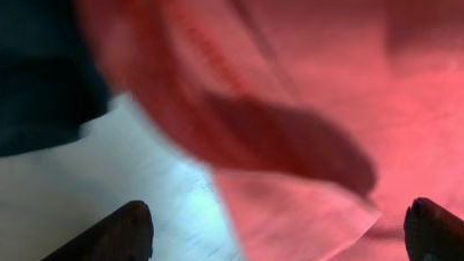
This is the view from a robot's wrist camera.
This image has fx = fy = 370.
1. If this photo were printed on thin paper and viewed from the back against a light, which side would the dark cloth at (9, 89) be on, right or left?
Right.
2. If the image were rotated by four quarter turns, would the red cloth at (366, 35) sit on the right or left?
Right.
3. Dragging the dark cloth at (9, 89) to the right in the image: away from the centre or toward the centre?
Toward the centre.
